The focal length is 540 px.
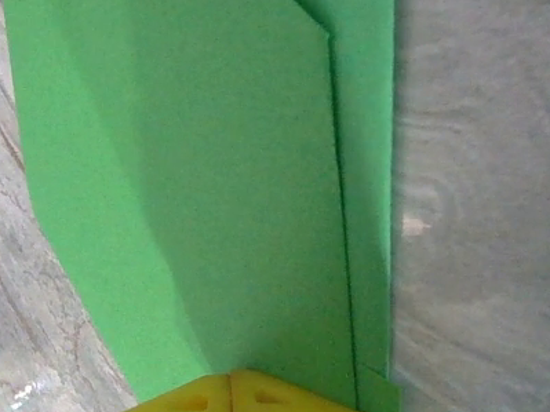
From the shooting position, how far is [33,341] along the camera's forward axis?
162mm

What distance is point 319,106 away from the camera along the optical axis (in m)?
0.067

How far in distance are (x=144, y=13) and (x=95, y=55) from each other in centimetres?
1.8

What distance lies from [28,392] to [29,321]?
3.7 cm

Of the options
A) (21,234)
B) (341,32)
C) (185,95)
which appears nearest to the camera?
(341,32)

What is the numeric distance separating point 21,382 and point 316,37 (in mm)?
172

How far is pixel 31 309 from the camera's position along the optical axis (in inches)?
6.11

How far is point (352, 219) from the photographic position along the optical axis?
0.069m

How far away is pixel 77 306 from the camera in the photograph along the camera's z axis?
13.2cm

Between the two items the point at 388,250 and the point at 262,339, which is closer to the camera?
the point at 388,250

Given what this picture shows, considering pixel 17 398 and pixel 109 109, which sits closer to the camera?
pixel 109 109

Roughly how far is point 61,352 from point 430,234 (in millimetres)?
122

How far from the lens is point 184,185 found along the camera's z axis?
9.1cm

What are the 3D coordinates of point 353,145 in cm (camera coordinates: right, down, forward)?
(0.9, -0.7, 6.5)

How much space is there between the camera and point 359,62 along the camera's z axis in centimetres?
6.1

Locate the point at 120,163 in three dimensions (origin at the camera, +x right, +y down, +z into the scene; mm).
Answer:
(-30, -8, 102)

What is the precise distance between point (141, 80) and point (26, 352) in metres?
0.120

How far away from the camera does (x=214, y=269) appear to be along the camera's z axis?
91mm

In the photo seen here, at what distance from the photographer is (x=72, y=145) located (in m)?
0.112

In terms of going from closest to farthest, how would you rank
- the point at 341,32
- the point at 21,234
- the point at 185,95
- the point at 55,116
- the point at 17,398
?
the point at 341,32
the point at 185,95
the point at 55,116
the point at 21,234
the point at 17,398

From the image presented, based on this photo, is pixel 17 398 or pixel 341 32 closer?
pixel 341 32

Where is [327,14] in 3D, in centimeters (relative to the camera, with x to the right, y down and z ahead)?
(0.6, -2.2, 6.3)

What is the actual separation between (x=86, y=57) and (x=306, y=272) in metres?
0.060
